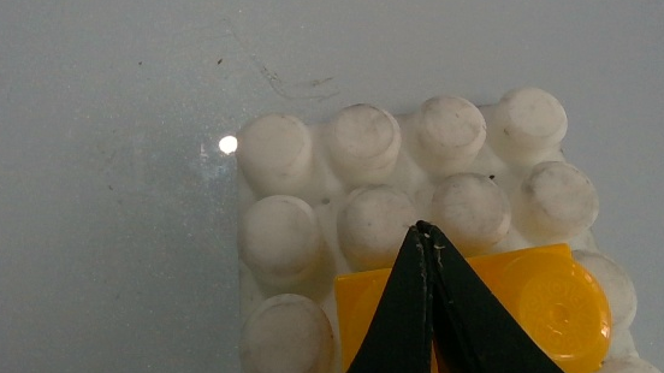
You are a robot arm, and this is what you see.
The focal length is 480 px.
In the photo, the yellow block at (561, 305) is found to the right of the gripper.
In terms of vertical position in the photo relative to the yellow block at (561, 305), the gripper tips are further up.
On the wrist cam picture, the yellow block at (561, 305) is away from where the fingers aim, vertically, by 1.1cm down.
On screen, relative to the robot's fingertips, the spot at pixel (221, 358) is lower.
